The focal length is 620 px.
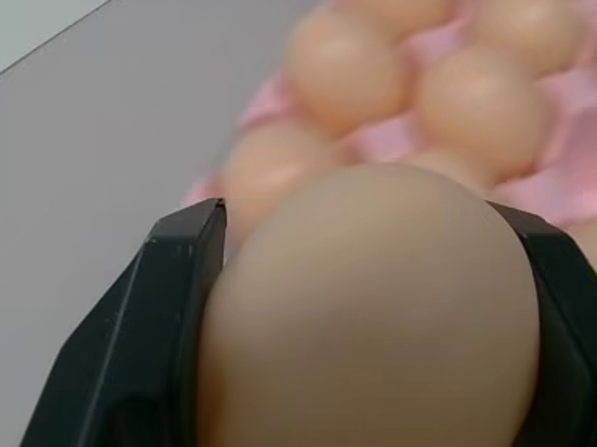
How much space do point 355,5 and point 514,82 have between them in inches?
2.51

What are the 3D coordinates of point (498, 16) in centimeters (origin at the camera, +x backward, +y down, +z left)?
(-19.6, -6.7, -6.4)

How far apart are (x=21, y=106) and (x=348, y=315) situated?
20.7 cm

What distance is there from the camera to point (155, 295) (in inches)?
2.75

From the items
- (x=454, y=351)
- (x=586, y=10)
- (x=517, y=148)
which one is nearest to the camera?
(x=454, y=351)

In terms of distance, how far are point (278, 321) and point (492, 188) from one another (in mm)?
120

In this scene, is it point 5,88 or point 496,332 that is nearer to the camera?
point 496,332

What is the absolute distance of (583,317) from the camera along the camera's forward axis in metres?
0.070

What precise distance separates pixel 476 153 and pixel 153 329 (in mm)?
131

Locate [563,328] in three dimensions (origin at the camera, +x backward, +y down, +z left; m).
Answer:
(-0.069, 0.011, -0.029)

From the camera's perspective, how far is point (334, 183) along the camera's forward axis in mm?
78

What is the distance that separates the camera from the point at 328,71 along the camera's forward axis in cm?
18.5

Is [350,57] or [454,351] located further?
[350,57]

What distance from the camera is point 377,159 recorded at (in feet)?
0.601

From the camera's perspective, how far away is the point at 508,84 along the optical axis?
0.177 m

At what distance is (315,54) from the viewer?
18.6cm

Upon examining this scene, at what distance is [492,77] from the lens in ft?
0.580

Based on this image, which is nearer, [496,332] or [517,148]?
[496,332]

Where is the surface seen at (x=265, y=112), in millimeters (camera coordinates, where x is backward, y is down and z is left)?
(-196, -36, 11)

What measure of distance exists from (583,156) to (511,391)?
0.145m

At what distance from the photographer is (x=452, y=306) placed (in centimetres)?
6.9

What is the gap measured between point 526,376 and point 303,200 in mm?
33

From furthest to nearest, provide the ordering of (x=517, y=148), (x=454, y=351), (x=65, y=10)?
(x=65, y=10) → (x=517, y=148) → (x=454, y=351)
